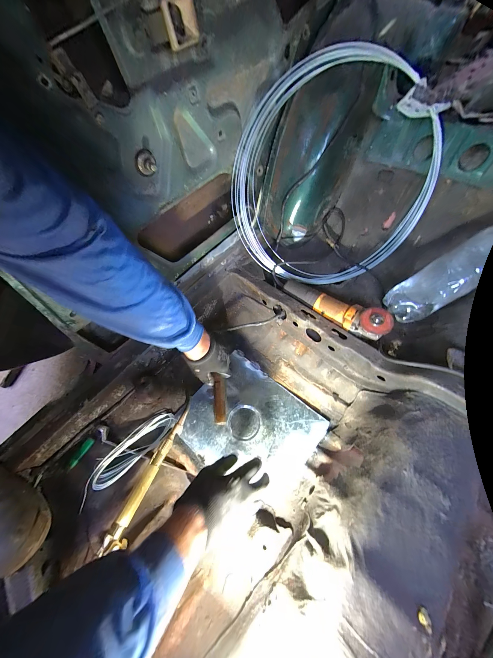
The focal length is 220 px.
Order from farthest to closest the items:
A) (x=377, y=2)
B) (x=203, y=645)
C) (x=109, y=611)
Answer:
(x=377, y=2) > (x=203, y=645) > (x=109, y=611)

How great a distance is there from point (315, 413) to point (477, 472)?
279 millimetres

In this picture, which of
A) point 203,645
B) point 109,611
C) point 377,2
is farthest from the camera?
point 377,2

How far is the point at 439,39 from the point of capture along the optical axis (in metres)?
0.512

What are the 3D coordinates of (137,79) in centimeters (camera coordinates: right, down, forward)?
(-15.5, -35.4, 30.9)

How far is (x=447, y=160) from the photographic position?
50.9cm

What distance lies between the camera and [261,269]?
0.638m

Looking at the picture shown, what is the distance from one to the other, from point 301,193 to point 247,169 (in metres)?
0.154

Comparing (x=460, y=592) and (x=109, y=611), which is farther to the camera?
(x=460, y=592)

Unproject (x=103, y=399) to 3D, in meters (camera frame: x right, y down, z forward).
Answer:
(-0.345, 0.169, 0.523)

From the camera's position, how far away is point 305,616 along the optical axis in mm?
279

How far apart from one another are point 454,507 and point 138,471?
0.585m

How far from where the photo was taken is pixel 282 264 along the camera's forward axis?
2.044 feet

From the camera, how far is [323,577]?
0.974ft

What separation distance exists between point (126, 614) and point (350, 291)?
70.9 cm

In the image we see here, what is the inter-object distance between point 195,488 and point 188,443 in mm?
217

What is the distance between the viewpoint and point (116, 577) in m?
0.242

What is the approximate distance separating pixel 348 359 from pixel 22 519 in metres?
0.696

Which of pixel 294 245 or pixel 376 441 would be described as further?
pixel 294 245

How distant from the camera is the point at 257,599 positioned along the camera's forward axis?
13.99 inches

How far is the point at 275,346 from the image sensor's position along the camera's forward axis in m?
0.630

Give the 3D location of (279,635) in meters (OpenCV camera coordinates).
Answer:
(0.044, 0.406, 0.287)

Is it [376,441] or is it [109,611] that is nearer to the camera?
[109,611]
